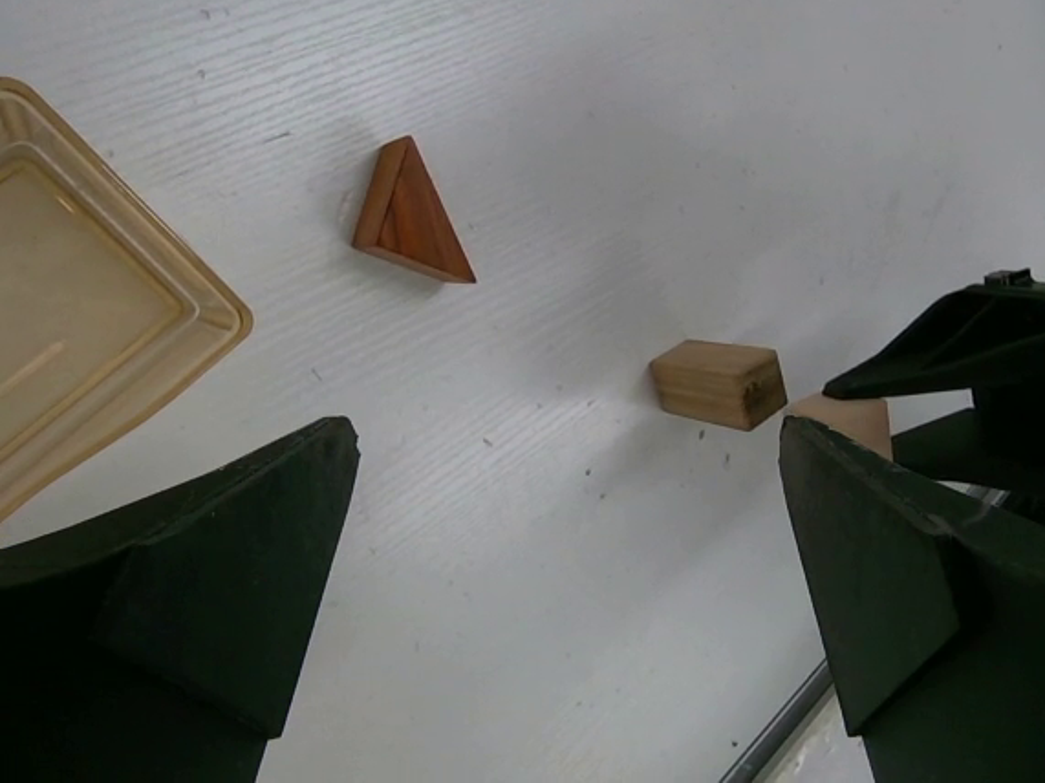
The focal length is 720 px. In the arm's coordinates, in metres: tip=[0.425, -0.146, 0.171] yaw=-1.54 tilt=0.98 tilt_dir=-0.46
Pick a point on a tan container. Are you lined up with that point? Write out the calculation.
Tan container: pixel (116, 315)
Where the gripper would land if lowered vertically: (347, 375)
Error right in the image: about -0.075 m
Error up in the image: about 0.024 m
Image right, in the arm's axes = (cos(yaw), sin(yaw)) = (cos(-1.54), sin(-1.54)) = (0.031, -1.000)
Image up, in the arm's axes = (-sin(yaw), cos(yaw)) = (1.000, 0.031)
Move = error right * image right + error up * image up = -0.075 * (0.031, -1.000) + 0.024 * (1.000, 0.031) = (0.022, 0.076) m
New position = tip + move = (0.425, -0.146) + (0.022, 0.076) = (0.447, -0.070) m
Length of the move = sqrt(0.022^2 + 0.076^2) = 0.079 m
Lined up (within 0.02 m)? 0.079 >= 0.02, so no
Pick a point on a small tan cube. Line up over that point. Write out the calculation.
Small tan cube: pixel (725, 385)
Where the gripper would land if lowered vertically: (347, 375)
Error right in the image: about 0.156 m
Error up in the image: about -0.010 m
Image right, in the arm's axes = (cos(yaw), sin(yaw)) = (cos(-1.54), sin(-1.54)) = (0.031, -1.000)
Image up, in the arm's axes = (-sin(yaw), cos(yaw)) = (1.000, 0.031)
Move = error right * image right + error up * image up = 0.156 * (0.031, -1.000) + (-0.010) * (1.000, 0.031) = (-0.005, -0.156) m
New position = tip + move = (0.425, -0.146) + (-0.005, -0.156) = (0.420, -0.302) m
Length of the move = sqrt((-0.005)^2 + (-0.156)^2) = 0.156 m
Lined up to begin with (within 0.02 m)? 0.156 >= 0.02, so no
